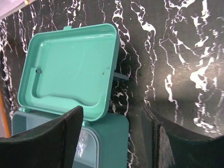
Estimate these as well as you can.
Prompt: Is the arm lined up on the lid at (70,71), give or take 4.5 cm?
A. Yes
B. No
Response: B.

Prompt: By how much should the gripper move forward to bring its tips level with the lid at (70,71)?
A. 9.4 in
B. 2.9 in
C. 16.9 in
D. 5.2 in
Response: D.

